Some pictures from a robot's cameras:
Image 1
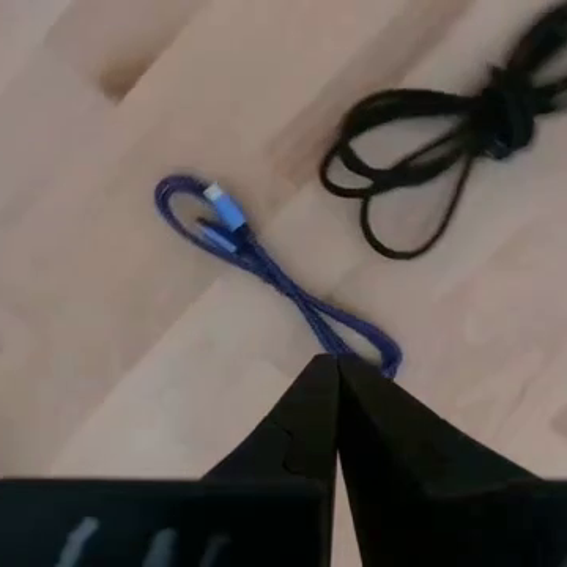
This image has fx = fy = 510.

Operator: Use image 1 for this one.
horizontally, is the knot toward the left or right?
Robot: right
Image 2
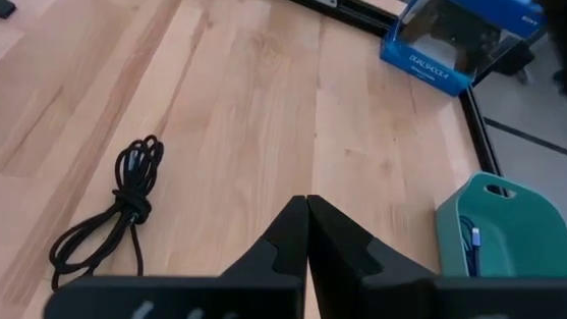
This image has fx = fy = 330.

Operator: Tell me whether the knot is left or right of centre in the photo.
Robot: left
